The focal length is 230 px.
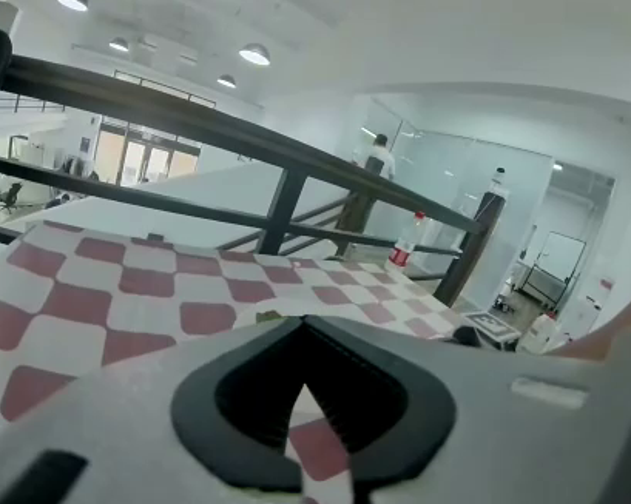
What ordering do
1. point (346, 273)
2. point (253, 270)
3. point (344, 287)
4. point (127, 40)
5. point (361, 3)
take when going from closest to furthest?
point (253, 270) < point (344, 287) < point (346, 273) < point (361, 3) < point (127, 40)

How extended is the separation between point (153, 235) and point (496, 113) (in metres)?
4.51

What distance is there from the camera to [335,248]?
285.0cm

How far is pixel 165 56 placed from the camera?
3585 millimetres

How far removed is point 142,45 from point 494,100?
277.46 inches

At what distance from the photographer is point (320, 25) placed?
2984 mm

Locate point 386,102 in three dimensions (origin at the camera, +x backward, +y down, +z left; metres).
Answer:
(-3.580, -2.638, -1.338)

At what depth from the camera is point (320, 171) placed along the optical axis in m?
0.64

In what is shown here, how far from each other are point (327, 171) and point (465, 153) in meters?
4.10

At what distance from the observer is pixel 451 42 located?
5.581 ft

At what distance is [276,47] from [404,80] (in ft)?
11.07

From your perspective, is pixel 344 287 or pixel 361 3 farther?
pixel 361 3

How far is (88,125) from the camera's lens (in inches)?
158.40

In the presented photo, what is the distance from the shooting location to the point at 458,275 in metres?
1.72

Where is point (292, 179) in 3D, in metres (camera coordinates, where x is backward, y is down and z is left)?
(-0.624, -0.202, 0.063)

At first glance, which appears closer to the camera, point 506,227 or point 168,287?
point 168,287

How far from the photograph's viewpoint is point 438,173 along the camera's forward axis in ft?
12.77

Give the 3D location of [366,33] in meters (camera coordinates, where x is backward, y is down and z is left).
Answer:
(-2.589, -3.294, -0.871)

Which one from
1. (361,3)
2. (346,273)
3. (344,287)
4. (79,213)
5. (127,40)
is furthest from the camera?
(127,40)

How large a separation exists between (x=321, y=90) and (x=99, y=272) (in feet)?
14.21

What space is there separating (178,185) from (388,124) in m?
3.92

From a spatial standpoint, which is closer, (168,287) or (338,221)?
(168,287)

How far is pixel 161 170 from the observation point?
546.8 cm
